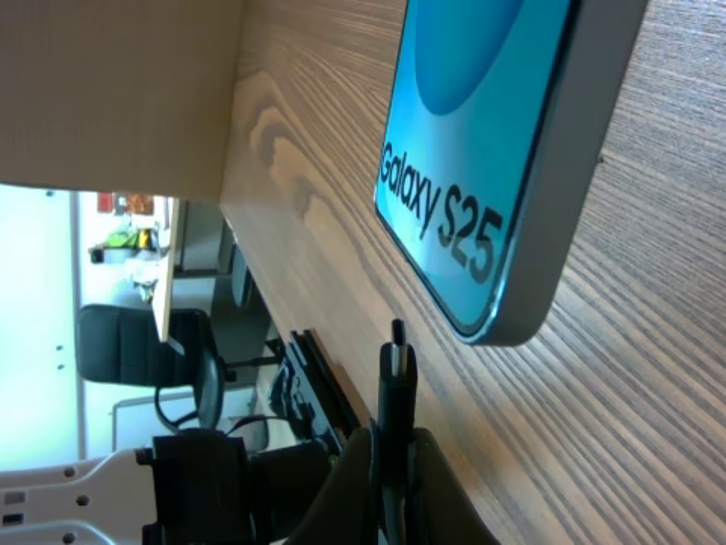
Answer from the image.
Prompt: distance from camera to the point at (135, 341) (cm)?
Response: Roughly 242.2 centimeters

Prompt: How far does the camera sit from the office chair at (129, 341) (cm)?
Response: Roughly 241.7 centimeters

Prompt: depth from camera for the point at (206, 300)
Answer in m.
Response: Roughly 2.628 meters

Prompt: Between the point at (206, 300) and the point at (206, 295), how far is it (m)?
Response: Roughly 0.024 meters

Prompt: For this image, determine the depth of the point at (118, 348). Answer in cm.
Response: Roughly 242.7 centimeters

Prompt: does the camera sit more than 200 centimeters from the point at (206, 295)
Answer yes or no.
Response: Yes

